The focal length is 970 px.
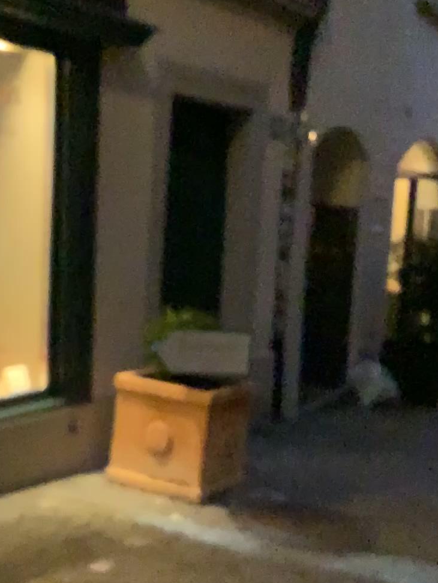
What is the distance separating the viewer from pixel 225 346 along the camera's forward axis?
4959mm

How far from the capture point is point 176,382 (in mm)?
4969

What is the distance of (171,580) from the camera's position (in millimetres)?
3692

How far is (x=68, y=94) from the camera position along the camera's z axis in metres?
4.69

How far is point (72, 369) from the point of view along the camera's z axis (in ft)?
16.3

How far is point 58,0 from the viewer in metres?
4.51
